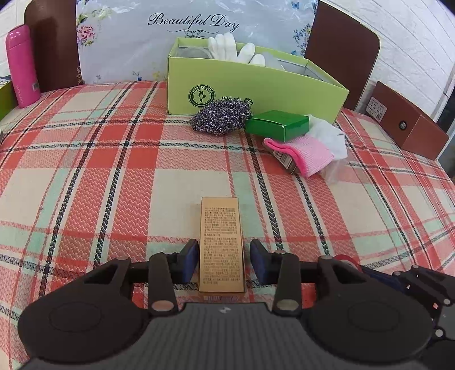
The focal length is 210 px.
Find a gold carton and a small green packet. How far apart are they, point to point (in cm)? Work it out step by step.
Gold carton: pixel (222, 244), depth ~ 13.7 cm
Small green packet: pixel (277, 125), depth ~ 21.9 cm
Difference in the image plane ~ 12.3 cm
Depth difference = 21.9 - 13.7 = 8.2 cm
Straight-line distance = sqrt(difference in the image plane**2 + depth difference**2) = sqrt(12.3**2 + 8.2**2) = 14.8 cm
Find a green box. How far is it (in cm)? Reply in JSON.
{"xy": [256, 82], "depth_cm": 25.4}
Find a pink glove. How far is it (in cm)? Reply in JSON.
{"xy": [301, 154], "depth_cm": 21.6}
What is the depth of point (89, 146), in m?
0.220
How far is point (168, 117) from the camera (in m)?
0.277
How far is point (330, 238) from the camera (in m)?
0.193
